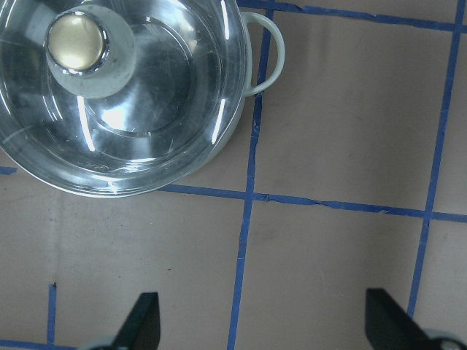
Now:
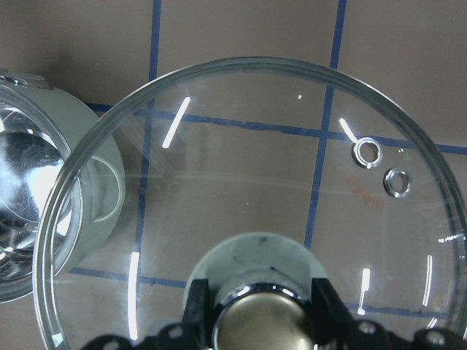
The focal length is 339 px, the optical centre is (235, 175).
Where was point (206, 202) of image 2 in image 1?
[332, 104]
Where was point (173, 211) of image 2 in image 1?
[294, 116]
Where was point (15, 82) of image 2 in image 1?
out of view
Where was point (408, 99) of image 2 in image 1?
out of view
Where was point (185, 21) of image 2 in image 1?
out of view
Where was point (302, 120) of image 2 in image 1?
[437, 13]
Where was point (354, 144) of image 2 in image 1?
out of view
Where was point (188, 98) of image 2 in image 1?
out of view
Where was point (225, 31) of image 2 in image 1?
out of view
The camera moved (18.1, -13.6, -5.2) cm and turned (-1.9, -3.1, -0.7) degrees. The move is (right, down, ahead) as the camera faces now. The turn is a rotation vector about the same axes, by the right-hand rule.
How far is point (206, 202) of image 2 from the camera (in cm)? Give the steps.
Same point in image 1: (332, 104)
Lens distortion: small
Corrected for the turn = (332, 104) rotated by (1.9, 3.1, 0.7) degrees = (354, 92)
Parallax in x = 354 - 206 = 148 px
Pixels from centre = 354 - 235 = 119 px
Depth = (focal length * move right - pixels from centre * move ahead) / parallax = (339 * 18.1 - 119 * (-5.2)) / 148 = (6135.9 - (-618.8)) / 148 = 6754.7 / 148 = 45.6 cm
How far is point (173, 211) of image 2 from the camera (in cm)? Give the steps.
Same point in image 1: (294, 116)
Lens distortion: small
Corrected for the turn = (294, 116) rotated by (1.9, 3.1, 0.7) degrees = (314, 104)
Parallax in x = 314 - 173 = 141 px
Pixels from centre = 314 - 235 = 79 px
Depth = (focal length * move right - pixels from centre * move ahead) / parallax = (339 * 18.1 - 79 * (-5.2)) / 141 = (6135.9 - (-410.8)) / 141 = 6546.7 / 141 = 46.4 cm
